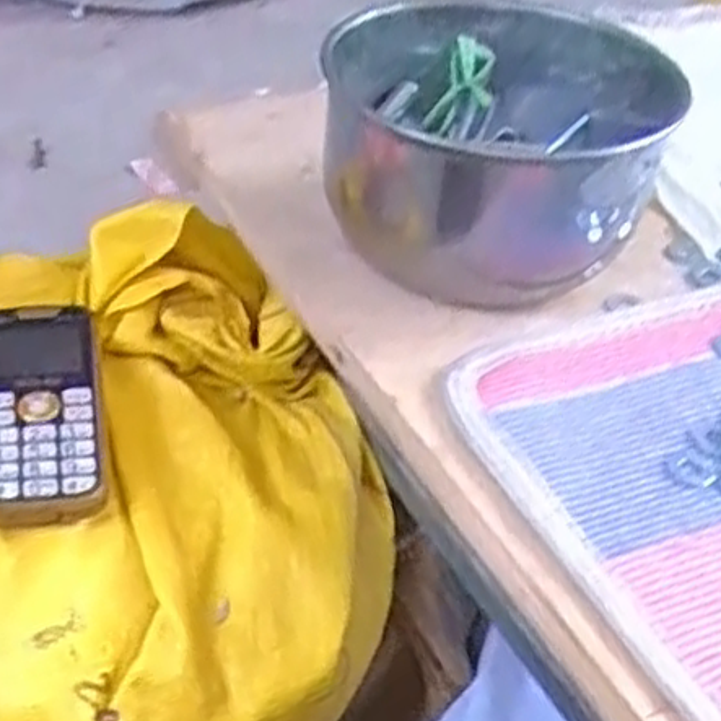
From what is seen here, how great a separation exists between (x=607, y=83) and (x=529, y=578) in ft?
0.978

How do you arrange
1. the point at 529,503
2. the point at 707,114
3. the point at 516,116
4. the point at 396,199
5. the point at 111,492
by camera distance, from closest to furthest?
the point at 529,503 < the point at 111,492 < the point at 396,199 < the point at 516,116 < the point at 707,114

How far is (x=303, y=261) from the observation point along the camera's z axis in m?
0.589

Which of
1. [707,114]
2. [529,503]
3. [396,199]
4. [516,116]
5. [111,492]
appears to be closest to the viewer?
[529,503]

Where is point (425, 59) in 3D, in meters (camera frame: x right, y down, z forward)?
(0.034, -0.162, 0.613)

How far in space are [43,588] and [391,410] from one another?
17.1 cm

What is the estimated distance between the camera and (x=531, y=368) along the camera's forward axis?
1.632ft

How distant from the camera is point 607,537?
16.49 inches

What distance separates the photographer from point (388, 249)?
0.551 m

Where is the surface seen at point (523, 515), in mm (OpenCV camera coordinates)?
(62, 60, 426)

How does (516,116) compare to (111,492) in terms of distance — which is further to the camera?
(516,116)

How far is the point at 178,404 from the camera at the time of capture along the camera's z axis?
0.560m

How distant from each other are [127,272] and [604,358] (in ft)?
0.835

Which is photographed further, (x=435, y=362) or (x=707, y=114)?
(x=707, y=114)

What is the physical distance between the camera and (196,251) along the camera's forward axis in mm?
600

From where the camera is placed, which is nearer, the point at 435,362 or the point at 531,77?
the point at 435,362

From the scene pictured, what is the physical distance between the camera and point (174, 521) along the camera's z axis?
0.498 meters

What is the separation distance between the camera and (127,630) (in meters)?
0.455

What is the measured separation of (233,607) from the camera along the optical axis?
1.574ft

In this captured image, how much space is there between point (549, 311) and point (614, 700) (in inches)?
8.43

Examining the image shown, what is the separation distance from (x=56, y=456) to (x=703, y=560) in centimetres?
27.8

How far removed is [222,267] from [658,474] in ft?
0.906

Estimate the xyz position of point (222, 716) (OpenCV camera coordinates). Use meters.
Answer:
(-0.058, 0.151, 0.454)
